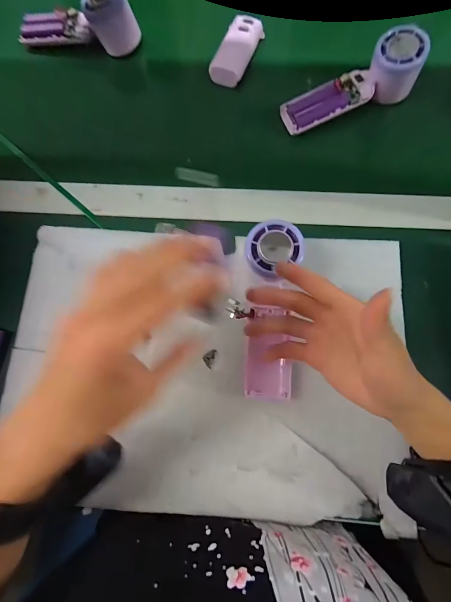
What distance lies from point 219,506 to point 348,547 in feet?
0.366

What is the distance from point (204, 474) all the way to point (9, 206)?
1.258 ft

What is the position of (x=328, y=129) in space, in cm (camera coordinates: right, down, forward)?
(14.7, -24.4, 44.8)

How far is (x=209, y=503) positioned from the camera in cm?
29.6

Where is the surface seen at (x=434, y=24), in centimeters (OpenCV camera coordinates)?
(30.8, -40.7, 46.5)

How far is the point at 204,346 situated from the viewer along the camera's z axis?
33.1 cm

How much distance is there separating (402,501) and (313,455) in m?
0.079

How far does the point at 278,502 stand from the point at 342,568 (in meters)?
0.079

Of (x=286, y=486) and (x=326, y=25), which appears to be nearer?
(x=286, y=486)

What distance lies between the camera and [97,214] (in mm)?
379

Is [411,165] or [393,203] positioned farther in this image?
[411,165]

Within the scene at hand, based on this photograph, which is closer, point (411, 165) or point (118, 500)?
point (118, 500)

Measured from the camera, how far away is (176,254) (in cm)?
18.5

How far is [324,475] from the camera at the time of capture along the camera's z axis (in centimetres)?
29.2

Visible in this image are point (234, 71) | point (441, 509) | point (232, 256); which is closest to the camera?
point (441, 509)

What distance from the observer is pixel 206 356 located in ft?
1.089

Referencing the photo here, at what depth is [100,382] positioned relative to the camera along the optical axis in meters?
0.169

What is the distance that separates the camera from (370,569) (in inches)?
8.74

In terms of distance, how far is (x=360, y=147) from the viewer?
18.71 inches

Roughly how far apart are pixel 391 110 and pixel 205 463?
1.634ft

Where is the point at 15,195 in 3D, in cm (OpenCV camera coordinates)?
(-25.7, -12.8, 38.5)

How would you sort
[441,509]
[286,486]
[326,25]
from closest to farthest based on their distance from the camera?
1. [441,509]
2. [286,486]
3. [326,25]

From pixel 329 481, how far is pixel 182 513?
0.140 meters
